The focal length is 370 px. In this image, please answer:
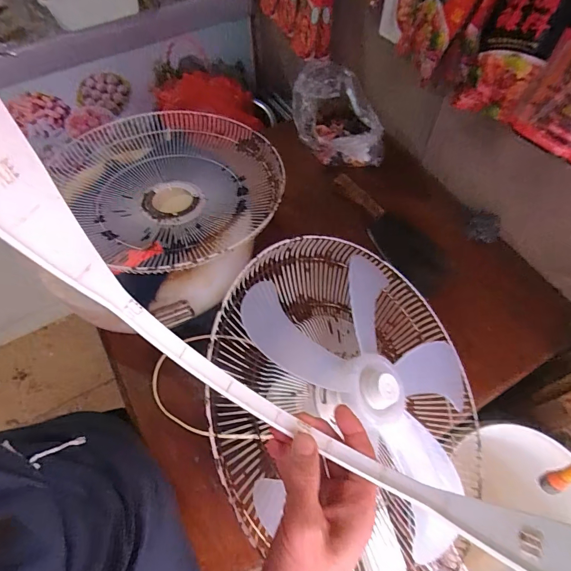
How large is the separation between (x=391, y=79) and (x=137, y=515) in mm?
936

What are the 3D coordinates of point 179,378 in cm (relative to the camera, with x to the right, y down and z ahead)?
(-18.6, 16.3, 65.0)

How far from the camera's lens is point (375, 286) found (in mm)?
598

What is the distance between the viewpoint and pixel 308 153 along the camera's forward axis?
91.7cm

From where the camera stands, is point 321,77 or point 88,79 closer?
point 321,77

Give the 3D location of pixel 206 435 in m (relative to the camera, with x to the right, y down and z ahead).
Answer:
(-0.128, 0.242, 0.597)

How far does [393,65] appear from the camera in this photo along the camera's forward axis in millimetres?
809

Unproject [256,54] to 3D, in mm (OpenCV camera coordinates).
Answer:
(-105, -848, 1361)

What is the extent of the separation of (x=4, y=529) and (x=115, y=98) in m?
1.35

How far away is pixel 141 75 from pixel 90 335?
98.1 centimetres

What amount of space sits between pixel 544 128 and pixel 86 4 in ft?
4.41

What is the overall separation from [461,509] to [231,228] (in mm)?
551

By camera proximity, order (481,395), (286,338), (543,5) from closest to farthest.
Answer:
(286,338) < (543,5) < (481,395)

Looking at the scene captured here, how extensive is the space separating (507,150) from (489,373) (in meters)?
0.42

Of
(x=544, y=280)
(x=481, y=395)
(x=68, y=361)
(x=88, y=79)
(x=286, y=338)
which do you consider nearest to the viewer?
(x=286, y=338)

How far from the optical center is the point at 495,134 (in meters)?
0.73

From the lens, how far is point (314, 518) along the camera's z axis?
0.26m

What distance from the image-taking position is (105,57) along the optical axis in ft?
3.95

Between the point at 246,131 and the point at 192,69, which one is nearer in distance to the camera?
the point at 246,131

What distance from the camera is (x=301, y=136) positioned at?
915 mm

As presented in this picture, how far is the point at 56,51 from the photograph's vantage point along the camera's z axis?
3.946 ft

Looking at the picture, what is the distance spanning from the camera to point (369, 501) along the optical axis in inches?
10.97

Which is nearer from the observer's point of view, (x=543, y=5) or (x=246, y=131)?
(x=543, y=5)
